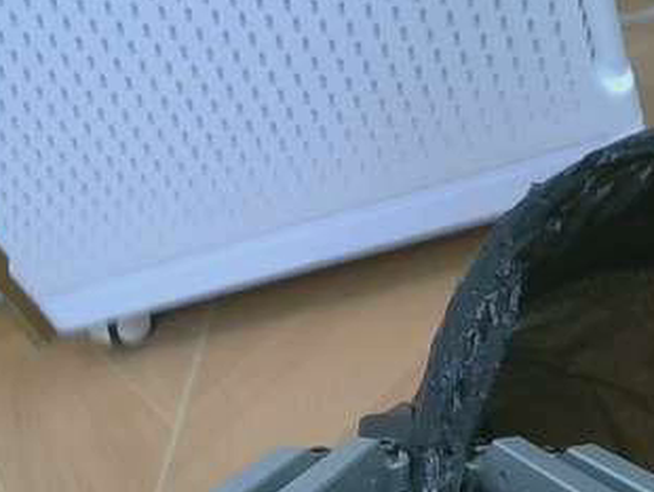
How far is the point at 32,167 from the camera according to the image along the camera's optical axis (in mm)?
682

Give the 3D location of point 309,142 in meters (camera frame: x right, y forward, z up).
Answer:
(-0.013, 0.642, 0.079)

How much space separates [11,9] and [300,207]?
257mm

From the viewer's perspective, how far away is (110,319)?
790mm

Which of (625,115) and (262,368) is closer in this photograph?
(625,115)

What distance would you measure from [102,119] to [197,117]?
74mm

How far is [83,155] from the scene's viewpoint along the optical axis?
669 millimetres

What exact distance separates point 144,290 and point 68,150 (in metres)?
0.15

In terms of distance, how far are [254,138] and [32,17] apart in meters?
0.18

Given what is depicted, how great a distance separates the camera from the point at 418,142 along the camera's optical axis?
63.4cm

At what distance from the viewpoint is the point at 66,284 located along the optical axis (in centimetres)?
76.1

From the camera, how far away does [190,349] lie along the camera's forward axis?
2.586ft

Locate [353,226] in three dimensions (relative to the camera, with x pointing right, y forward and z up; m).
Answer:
(0.023, 0.689, 0.015)

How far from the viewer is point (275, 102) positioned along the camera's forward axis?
0.62 metres

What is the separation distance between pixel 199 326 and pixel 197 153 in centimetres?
21.7

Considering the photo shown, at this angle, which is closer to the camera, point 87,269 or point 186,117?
point 186,117

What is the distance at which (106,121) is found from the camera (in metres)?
0.65

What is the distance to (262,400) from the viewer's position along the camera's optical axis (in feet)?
2.30

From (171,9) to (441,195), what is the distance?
248mm

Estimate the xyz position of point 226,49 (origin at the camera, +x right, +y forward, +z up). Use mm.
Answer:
(-71, 599, 140)
